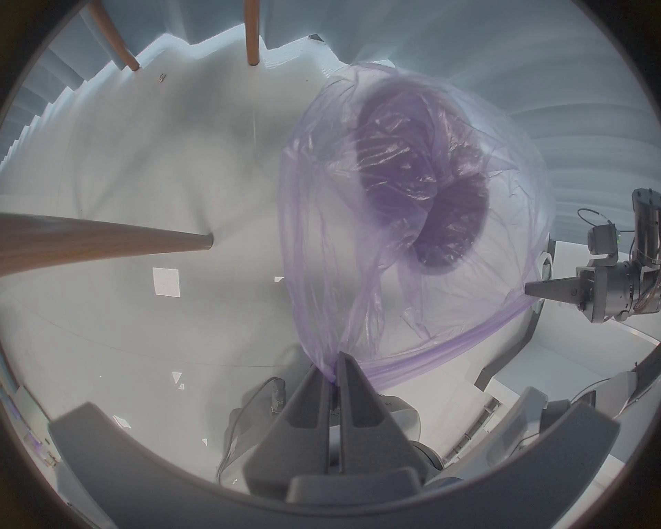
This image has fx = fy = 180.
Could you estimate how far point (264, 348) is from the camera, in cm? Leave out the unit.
38.2
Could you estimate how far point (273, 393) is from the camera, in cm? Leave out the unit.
30.6
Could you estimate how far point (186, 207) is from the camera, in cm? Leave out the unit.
27.8
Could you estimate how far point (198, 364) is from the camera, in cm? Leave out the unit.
34.1
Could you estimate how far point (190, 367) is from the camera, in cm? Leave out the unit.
33.6
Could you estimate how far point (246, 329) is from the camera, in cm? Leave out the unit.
35.9
